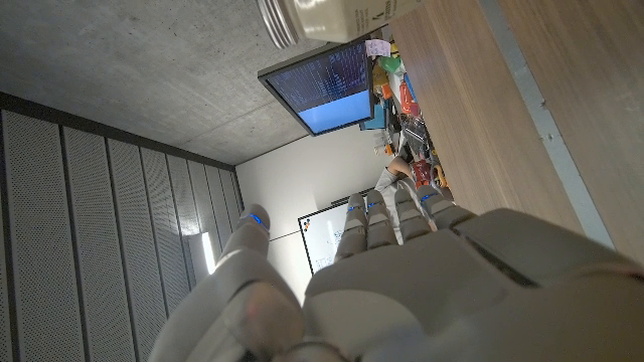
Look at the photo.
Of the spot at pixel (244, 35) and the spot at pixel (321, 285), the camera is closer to the spot at pixel (321, 285).
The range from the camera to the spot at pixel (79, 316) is 1034 millimetres.
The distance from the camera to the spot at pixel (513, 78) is 196 millimetres.
